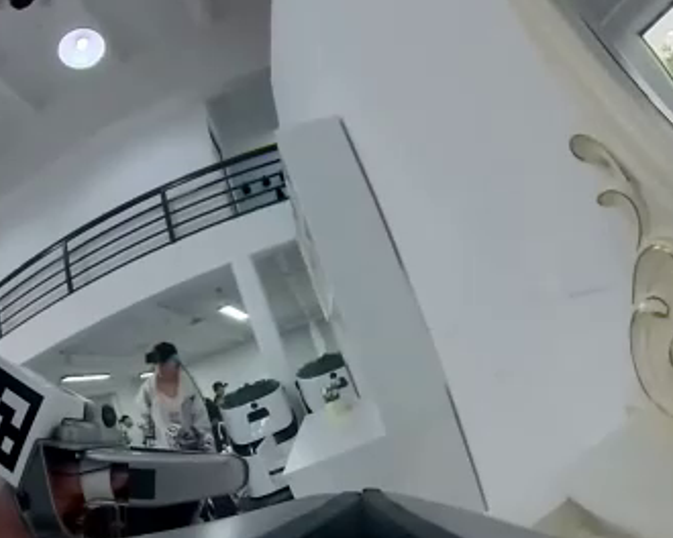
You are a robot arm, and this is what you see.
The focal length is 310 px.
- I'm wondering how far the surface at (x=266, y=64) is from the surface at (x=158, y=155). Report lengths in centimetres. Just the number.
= 186.3
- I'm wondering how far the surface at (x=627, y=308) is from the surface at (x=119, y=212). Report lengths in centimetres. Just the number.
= 421.7
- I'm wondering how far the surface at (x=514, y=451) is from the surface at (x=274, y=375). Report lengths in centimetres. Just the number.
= 249.2
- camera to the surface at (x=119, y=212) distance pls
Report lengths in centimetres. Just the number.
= 329.1
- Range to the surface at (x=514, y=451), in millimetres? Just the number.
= 562
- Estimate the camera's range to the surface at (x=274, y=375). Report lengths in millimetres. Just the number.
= 2760
